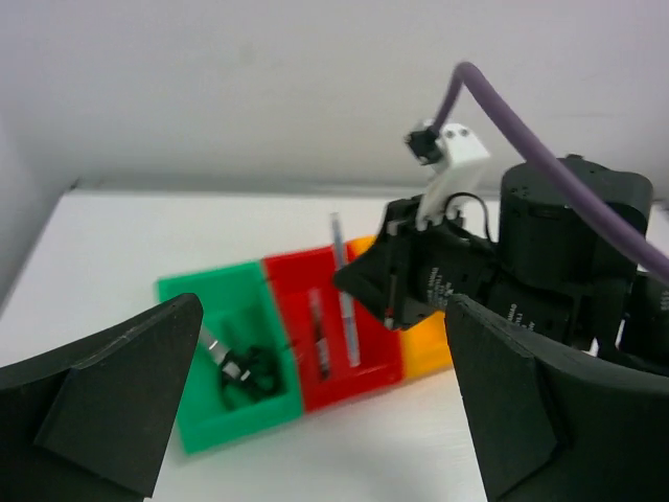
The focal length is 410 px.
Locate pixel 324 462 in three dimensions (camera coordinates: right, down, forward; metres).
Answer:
(-0.013, 0.209, 0.410)

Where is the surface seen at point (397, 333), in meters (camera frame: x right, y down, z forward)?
(0.066, 0.084, 0.445)

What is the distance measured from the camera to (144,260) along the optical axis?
54.9 cm

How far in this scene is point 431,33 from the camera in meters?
0.589

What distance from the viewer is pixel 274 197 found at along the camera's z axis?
2.189 ft

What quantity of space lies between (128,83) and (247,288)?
353 mm

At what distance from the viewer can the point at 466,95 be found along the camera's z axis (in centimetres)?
67.3

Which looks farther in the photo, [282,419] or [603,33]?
[603,33]

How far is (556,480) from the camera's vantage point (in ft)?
0.257

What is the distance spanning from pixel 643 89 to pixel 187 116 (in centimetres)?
78.1

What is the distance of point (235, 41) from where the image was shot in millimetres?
554

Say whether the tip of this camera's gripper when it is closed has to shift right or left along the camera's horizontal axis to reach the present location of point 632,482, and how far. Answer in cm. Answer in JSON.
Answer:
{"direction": "right", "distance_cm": 5.0}

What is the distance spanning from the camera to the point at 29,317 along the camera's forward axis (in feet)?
1.551

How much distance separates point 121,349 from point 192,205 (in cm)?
57.1

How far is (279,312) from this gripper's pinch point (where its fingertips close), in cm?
28.4

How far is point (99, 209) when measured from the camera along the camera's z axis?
0.601m

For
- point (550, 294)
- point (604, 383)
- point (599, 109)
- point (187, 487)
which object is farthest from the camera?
point (599, 109)

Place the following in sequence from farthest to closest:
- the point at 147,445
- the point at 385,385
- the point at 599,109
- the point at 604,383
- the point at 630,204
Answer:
the point at 599,109, the point at 385,385, the point at 630,204, the point at 147,445, the point at 604,383

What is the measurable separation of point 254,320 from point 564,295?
35.7cm

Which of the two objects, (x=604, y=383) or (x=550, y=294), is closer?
(x=604, y=383)

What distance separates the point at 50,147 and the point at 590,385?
76.0cm

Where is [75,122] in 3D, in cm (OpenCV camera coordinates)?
(-38.9, -19.8, 59.9)

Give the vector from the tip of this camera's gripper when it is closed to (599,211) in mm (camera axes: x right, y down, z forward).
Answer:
(116, -35, 20)

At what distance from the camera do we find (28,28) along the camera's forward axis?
505 millimetres

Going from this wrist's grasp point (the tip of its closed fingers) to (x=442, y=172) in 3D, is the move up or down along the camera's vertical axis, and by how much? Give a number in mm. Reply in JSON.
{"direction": "up", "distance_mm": 69}

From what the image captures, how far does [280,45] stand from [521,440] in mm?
595

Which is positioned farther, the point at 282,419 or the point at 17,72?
the point at 17,72
